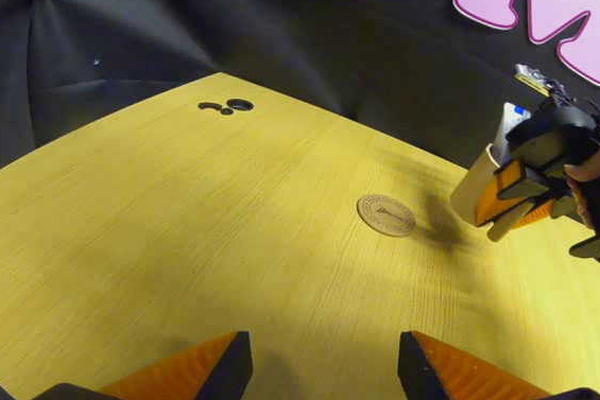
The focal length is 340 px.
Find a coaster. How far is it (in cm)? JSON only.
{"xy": [386, 214], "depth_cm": 46.7}
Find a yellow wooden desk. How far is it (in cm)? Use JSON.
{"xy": [163, 244], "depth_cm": 29.4}
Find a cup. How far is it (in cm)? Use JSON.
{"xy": [472, 183], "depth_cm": 39.8}
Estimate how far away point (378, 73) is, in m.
0.621
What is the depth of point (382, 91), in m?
0.649
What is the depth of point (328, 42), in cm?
60.0
